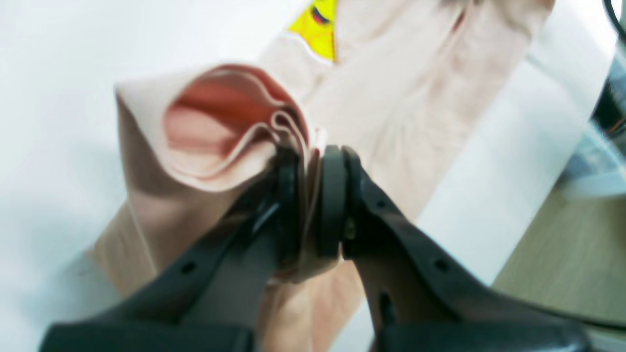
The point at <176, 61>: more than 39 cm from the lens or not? no
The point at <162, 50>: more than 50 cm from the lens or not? no
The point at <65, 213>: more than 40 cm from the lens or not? no
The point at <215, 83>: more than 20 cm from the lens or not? no
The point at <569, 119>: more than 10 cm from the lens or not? yes
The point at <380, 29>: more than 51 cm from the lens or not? no
